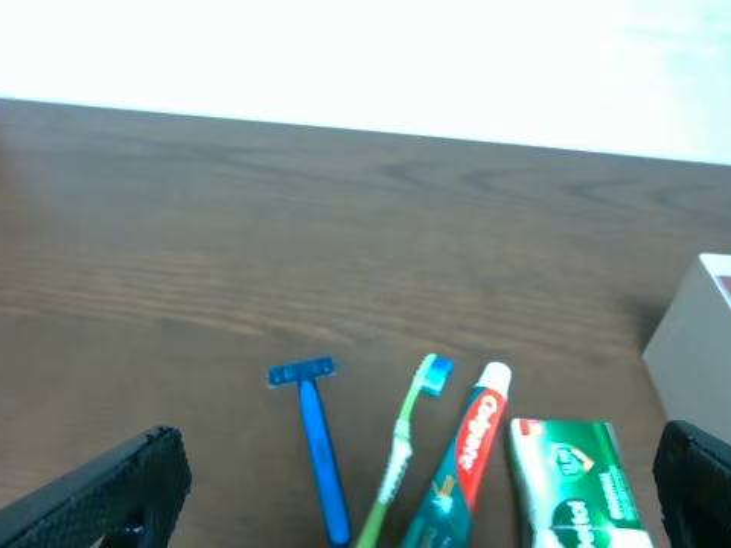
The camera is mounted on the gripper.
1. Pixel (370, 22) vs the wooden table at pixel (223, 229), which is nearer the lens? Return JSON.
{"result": "wooden table at pixel (223, 229)"}
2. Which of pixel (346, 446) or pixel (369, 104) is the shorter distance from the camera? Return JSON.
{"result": "pixel (346, 446)"}
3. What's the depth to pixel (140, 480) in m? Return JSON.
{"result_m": 0.083}
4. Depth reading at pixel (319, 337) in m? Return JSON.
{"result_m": 0.341}
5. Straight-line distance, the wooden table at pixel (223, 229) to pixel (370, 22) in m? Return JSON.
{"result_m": 0.283}
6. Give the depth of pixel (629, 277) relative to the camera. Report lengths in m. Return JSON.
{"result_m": 0.398}
